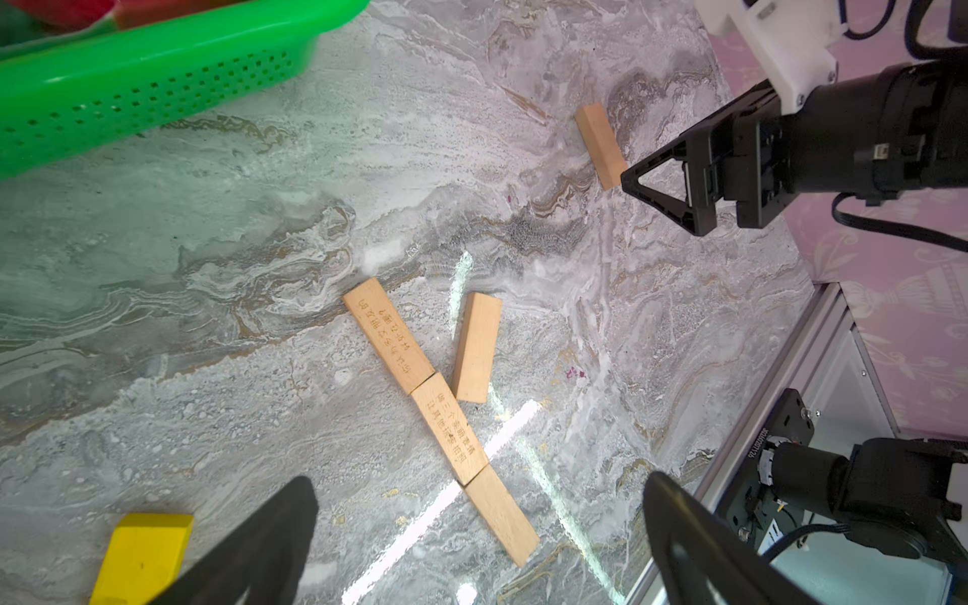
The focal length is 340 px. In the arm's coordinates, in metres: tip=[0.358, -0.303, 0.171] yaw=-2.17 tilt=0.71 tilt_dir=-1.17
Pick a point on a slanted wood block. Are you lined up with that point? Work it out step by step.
Slanted wood block: pixel (482, 307)
Spot straight below the gripper: (386, 400)
Offset right in the picture ≈ 0.067 m
Offset up in the picture ≈ 0.061 m
Picture right, in the arm's axes = (cos(yaw), sin(yaw)) = (cos(-2.17), sin(-2.17)) = (-0.564, -0.826)
Picture up, in the arm's axes = (-sin(yaw), cos(yaw)) = (0.826, -0.564)
Move = offset right × picture right + offset up × picture up = 0.067 × (-0.564, -0.826) + 0.061 × (0.826, -0.564) = (0.013, -0.090) m
New position = tip + move = (0.358, -0.303) + (0.013, -0.090) = (0.371, -0.393) m
Distance to move = √(0.013² + (-0.090)²) = 0.091 m
Lined up (within 0.02 m)? 0.091 ≥ 0.02, so no
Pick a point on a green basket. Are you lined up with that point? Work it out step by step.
Green basket: pixel (88, 91)
Spot straight below the gripper: (386, 400)
Offset right in the picture ≈ -0.117 m
Offset up in the picture ≈ 0.118 m
Picture right, in the arm's axes = (cos(yaw), sin(yaw)) = (cos(-2.17), sin(-2.17)) = (-0.564, -0.826)
Picture up, in the arm's axes = (-sin(yaw), cos(yaw)) = (0.826, -0.564)
Move = offset right × picture right + offset up × picture up = -0.117 × (-0.564, -0.826) + 0.118 × (0.826, -0.564) = (0.163, 0.030) m
New position = tip + move = (0.358, -0.303) + (0.163, 0.030) = (0.521, -0.273) m
Distance to move = √(0.163² + 0.030²) = 0.166 m
Lined up (within 0.02 m)? 0.166 ≥ 0.02, so no
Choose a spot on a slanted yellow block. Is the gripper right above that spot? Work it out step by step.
Slanted yellow block: pixel (149, 538)
Spot straight below the gripper: (386, 400)
Offset right in the picture ≈ -0.117 m
Offset up in the picture ≈ -0.053 m
Picture right, in the arm's axes = (cos(yaw), sin(yaw)) = (cos(-2.17), sin(-2.17)) = (-0.564, -0.826)
Picture up, in the arm's axes = (-sin(yaw), cos(yaw)) = (0.826, -0.564)
Move = offset right × picture right + offset up × picture up = -0.117 × (-0.564, -0.826) + (-0.053) × (0.826, -0.564) = (0.022, 0.127) m
New position = tip + move = (0.358, -0.303) + (0.022, 0.127) = (0.380, -0.176) m
Distance to move = √(0.022² + 0.127²) = 0.129 m
Lined up (within 0.02 m)? 0.129 ≥ 0.02, so no
